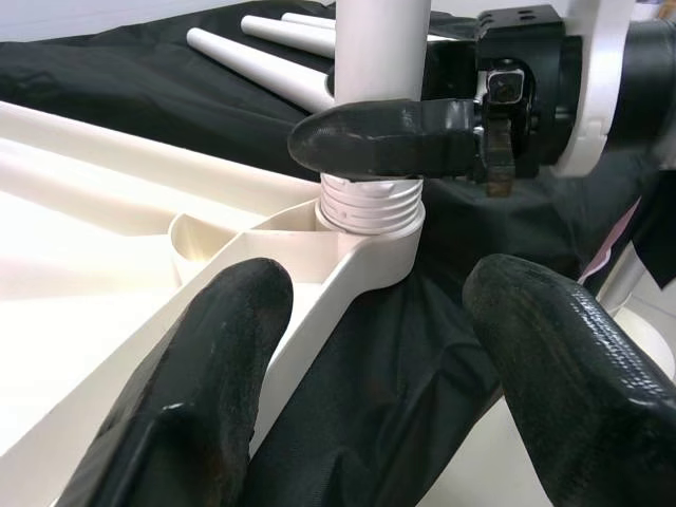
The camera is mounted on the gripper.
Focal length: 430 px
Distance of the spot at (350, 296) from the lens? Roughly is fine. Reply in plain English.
22 centimetres from the camera.

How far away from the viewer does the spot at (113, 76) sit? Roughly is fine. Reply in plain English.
Depth: 40 centimetres.

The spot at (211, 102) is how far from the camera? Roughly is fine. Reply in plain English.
I'd estimate 35 centimetres.

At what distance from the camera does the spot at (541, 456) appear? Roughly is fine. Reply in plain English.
Estimated at 7 centimetres.

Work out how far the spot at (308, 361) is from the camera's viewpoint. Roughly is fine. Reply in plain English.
About 19 centimetres.

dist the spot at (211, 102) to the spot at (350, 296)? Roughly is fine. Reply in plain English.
They're about 22 centimetres apart.

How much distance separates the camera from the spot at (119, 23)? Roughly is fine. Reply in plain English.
61 centimetres, roughly.

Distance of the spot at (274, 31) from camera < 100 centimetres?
yes

